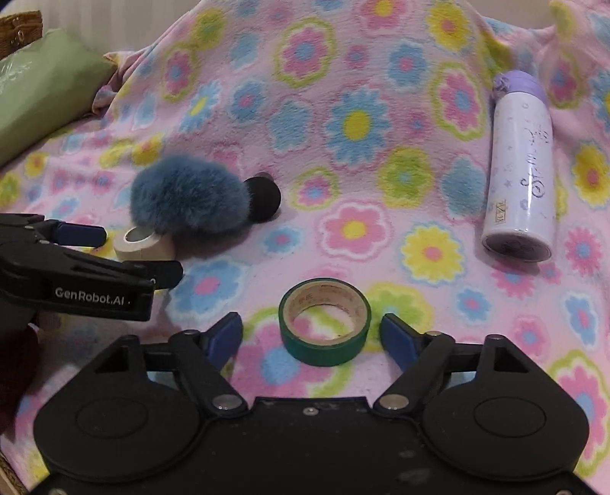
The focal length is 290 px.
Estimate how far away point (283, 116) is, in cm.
26.6
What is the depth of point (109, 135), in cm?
31.9
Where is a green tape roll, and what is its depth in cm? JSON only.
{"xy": [316, 291], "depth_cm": 16.0}
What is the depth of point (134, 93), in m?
0.320
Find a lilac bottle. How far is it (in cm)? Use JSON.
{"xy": [519, 215], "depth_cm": 16.6}
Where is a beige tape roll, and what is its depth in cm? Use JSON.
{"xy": [136, 243], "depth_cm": 17.7}
